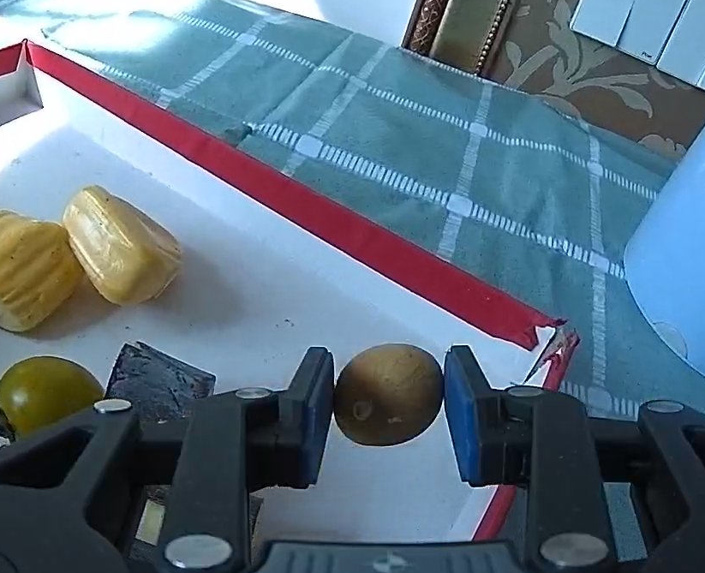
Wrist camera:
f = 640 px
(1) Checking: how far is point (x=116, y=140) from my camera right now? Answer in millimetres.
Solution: 303 millimetres
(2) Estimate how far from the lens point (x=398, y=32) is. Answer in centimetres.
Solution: 61.8 centimetres
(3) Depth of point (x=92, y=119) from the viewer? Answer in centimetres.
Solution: 30.6 centimetres
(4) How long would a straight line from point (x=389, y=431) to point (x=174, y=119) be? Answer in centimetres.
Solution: 21.0 centimetres
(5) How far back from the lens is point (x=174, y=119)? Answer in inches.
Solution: 11.3 inches
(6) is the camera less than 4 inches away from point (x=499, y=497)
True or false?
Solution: false
